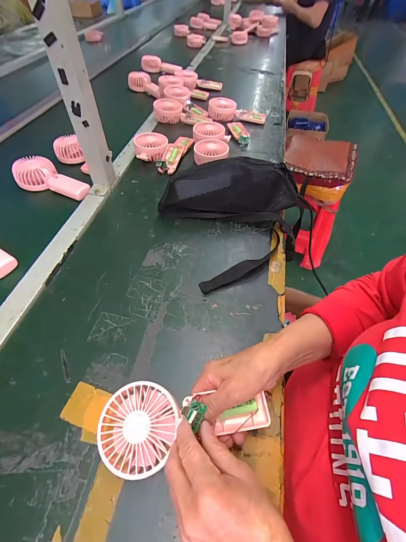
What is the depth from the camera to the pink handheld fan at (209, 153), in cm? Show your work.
Edges: (193, 154), (228, 145)
Real size across the view ≈ 9.2 cm
Size in pixels = sqrt((228 - 193)^2 + (154 - 145)^2) = 36 px
Focal length ≈ 260 px
Distance from the camera = focal length * real size / size in pixels = 260 * 9.2 / 36 = 66.4 cm
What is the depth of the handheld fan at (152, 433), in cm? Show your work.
Edges: (102, 461), (264, 393)
Real size across the view ≈ 19.0 cm
Size in pixels = sqrt((264 - 102)^2 + (461 - 393)^2) = 176 px
Distance from the camera = focal length * real size / size in pixels = 260 * 19.0 / 176 = 28.1 cm
